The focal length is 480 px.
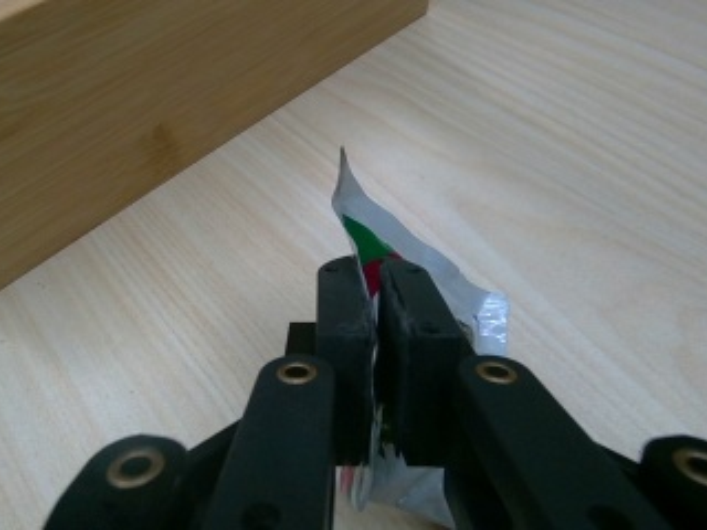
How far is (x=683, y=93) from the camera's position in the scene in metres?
0.200

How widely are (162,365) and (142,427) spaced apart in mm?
18

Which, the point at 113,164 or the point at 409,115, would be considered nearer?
the point at 113,164

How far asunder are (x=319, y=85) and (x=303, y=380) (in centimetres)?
17.0

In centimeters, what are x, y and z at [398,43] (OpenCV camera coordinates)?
(2.1, -10.3, 22.3)

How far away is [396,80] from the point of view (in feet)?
0.684

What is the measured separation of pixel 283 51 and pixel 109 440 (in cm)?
14.8

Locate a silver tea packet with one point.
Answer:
(367, 226)

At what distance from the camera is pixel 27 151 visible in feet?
0.444

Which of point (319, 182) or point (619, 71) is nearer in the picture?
point (319, 182)

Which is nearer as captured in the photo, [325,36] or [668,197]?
[668,197]

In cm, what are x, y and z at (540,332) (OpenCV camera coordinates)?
(5.5, 2.0, 14.6)

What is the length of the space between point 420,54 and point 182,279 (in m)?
0.146

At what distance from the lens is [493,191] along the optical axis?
17.5 centimetres

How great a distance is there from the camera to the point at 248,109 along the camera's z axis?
188 mm

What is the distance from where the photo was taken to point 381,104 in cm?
20.1

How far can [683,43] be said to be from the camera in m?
0.217

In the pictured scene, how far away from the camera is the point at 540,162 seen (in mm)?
182
